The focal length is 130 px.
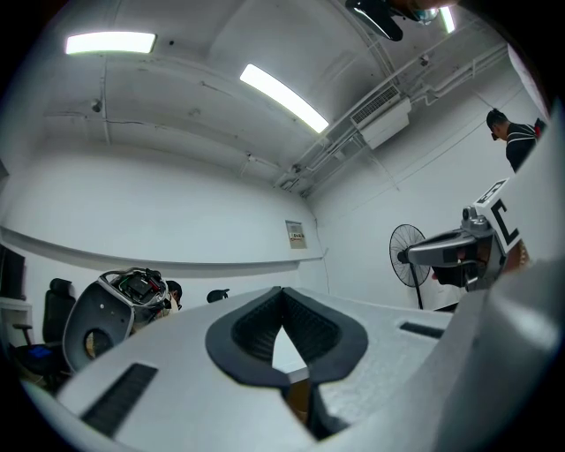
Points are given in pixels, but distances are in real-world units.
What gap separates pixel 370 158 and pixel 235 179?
97.26 inches

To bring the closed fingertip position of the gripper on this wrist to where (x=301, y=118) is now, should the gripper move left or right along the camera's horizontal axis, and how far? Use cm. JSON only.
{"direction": "right", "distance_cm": 23.3}

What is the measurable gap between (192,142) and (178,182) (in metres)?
0.609

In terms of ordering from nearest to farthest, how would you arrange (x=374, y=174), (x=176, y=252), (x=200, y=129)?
(x=176, y=252), (x=200, y=129), (x=374, y=174)

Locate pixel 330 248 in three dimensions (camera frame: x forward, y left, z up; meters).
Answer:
(2.582, -1.007, -0.517)

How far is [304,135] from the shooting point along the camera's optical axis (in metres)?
1.989

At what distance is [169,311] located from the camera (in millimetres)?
603

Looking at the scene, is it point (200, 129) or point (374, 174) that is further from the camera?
point (374, 174)

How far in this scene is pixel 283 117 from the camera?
1.673 meters

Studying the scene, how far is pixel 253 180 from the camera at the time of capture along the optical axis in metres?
2.374

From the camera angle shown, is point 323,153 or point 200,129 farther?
point 323,153

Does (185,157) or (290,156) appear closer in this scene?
(185,157)

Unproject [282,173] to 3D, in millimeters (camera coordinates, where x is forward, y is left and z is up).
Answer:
(2421, -17, 945)

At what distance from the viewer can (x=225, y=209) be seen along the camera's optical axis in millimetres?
1783

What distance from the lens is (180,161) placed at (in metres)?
1.586

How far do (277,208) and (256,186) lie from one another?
1.846 feet

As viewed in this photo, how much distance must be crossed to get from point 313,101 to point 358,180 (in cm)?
156.0

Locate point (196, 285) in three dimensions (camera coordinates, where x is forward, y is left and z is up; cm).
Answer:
(126.8, 95.6, -70.7)

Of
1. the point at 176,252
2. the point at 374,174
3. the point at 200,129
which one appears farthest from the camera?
the point at 374,174

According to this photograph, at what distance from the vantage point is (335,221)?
2562 millimetres

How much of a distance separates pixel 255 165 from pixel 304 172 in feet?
3.167

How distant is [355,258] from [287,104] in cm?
249.9

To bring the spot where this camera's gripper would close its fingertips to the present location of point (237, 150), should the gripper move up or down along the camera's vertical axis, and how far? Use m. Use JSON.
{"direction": "up", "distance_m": 1.139}

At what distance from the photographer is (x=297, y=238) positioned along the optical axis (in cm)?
245.0

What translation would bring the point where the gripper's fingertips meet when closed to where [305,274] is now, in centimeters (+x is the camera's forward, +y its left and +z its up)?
(216.5, -43.7, -88.2)

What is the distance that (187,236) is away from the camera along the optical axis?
52.54 inches

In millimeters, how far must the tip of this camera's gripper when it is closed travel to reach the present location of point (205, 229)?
1672
